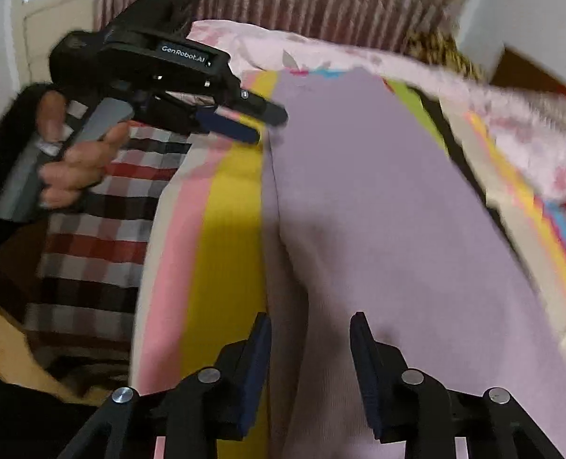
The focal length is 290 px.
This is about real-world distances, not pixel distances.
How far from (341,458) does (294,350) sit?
0.215 ft

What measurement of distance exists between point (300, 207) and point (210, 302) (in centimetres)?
10.2

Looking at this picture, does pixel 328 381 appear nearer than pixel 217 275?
Yes

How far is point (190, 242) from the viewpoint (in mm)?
195

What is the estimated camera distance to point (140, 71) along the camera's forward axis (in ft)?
0.530

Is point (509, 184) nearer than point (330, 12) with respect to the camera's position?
Yes

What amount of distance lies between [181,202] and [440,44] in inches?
80.12

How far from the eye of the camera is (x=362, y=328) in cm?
10.2

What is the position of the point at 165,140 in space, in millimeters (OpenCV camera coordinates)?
(-229, -175, 516)

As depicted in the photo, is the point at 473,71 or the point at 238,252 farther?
the point at 473,71

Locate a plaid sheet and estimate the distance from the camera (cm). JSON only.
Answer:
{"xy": [91, 231], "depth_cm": 38.8}

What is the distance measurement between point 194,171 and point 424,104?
384 mm

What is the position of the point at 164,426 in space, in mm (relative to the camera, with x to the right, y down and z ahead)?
(-35, 54, 63)

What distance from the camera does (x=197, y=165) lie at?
253 mm

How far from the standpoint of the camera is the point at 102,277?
0.361m

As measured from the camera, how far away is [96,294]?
34.8cm

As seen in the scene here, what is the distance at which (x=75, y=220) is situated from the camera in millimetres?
388

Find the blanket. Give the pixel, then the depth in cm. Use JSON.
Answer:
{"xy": [232, 231], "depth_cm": 20.6}

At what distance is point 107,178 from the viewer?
17.22 inches
